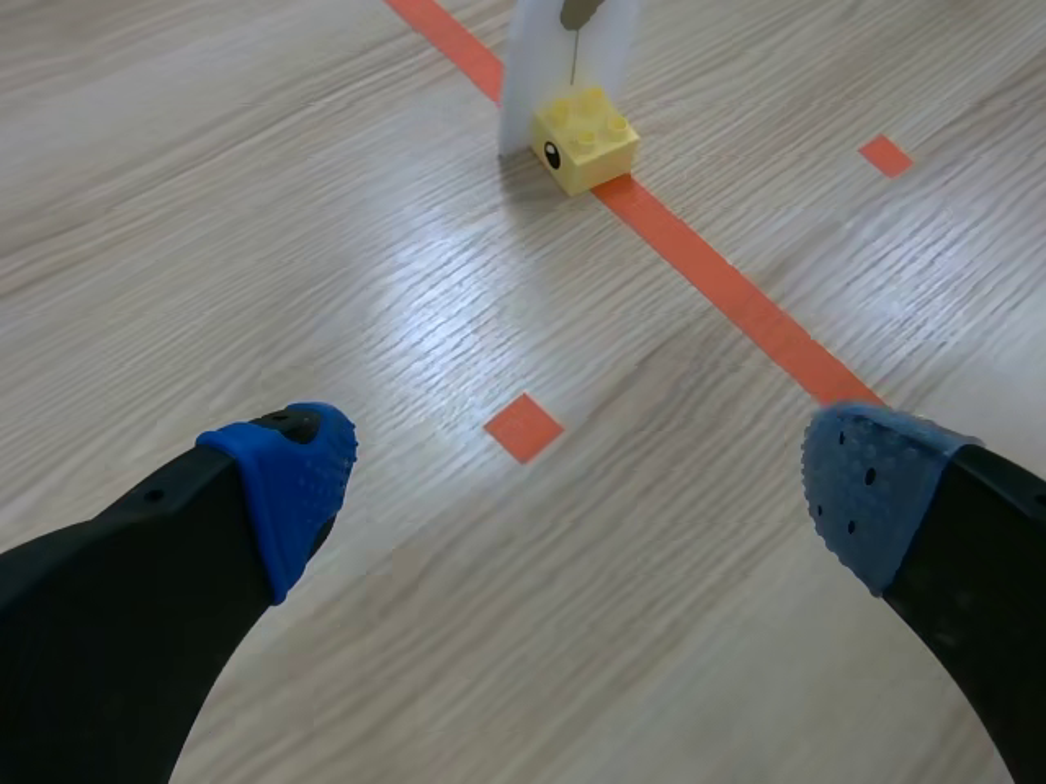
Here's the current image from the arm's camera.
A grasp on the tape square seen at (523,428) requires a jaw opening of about 2 cm.
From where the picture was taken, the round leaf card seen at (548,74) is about 24 cm away.
